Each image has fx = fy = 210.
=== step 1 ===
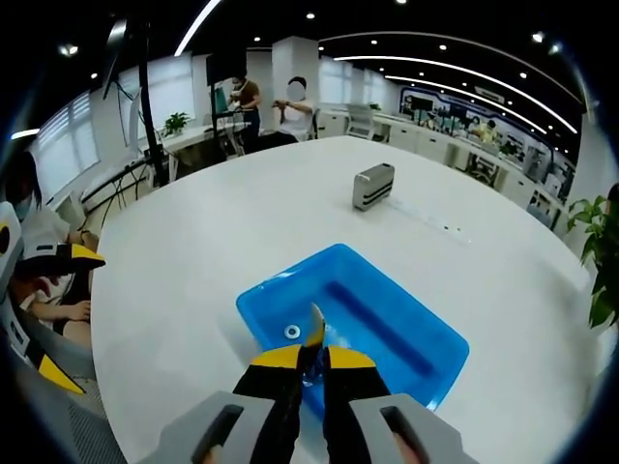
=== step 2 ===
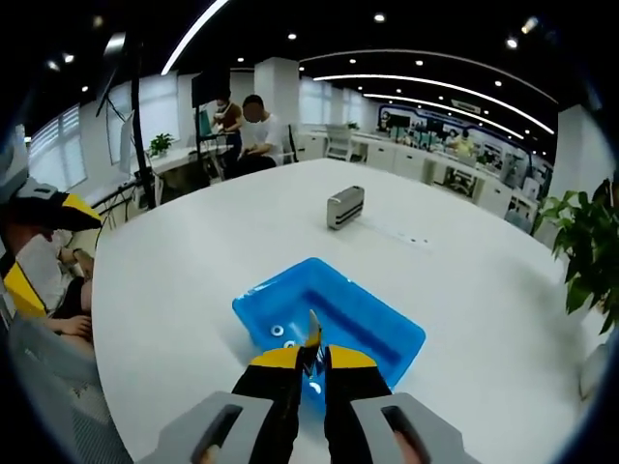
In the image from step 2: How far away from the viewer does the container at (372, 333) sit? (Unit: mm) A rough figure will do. The camera is separated from the container at (372, 333) by 212 millimeters.
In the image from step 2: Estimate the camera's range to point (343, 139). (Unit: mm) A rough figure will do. Point (343, 139) is at a depth of 2348 millimeters.
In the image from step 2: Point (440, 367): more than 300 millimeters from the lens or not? No.
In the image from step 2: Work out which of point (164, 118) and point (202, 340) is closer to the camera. The nearer to the camera, of point (164, 118) and point (202, 340), is point (202, 340).
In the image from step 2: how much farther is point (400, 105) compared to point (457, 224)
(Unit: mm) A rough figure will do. Seen from the camera, point (400, 105) lies further off than point (457, 224) by about 4092 millimeters.
